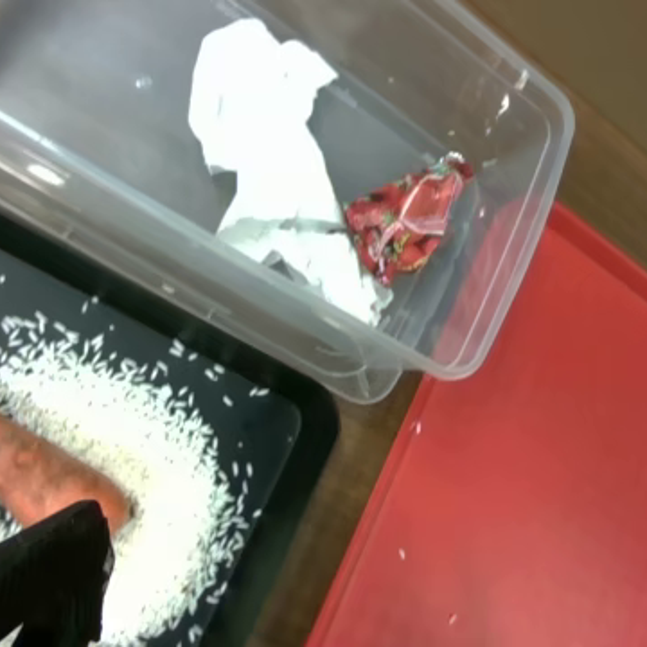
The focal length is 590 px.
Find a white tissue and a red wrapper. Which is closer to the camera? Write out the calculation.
White tissue: pixel (259, 74), depth ≈ 32.5 cm
Red wrapper: pixel (399, 218), depth ≈ 36.4 cm
Comparison: 32.5 < 36.4
Closer to the camera: white tissue
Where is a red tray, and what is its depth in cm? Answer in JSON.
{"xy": [554, 457], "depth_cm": 42.1}
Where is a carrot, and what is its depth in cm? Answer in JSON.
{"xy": [35, 477], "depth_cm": 25.7}
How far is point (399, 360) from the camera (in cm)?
27.9
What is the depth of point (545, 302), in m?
0.44
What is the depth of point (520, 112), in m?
0.35
